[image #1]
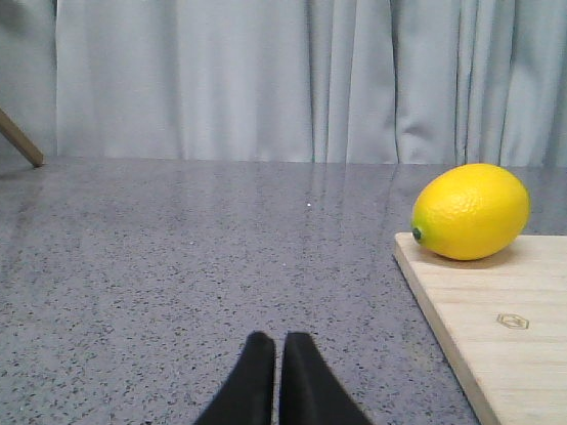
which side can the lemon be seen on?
Right
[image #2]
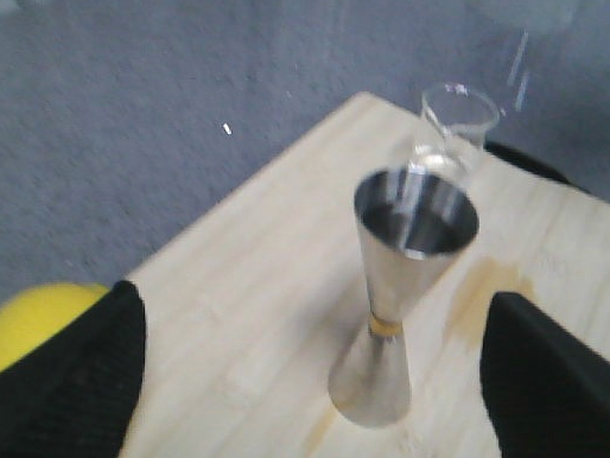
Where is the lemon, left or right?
Left
